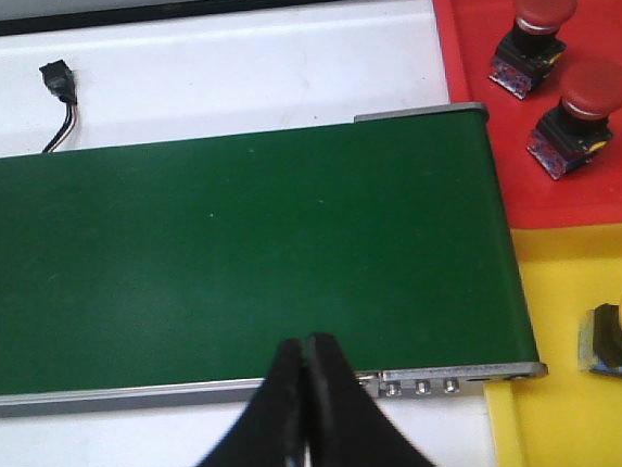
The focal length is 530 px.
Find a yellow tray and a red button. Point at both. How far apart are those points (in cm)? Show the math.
Yellow tray: pixel (573, 430), depth ≈ 30.5 cm
Red button: pixel (595, 85), depth ≈ 30.9 cm
Offset across the image ≈ 19.7 cm
Depth offset = 30.9 - 30.5 = 0.4 cm
Distance = √(offset across the image² + depth offset²) = √(19.7² + 0.4²) = 19.7 cm
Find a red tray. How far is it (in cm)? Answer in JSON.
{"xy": [612, 25], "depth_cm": 42.1}
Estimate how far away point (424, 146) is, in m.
0.314
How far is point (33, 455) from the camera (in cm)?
33.2
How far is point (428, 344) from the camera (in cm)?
26.8
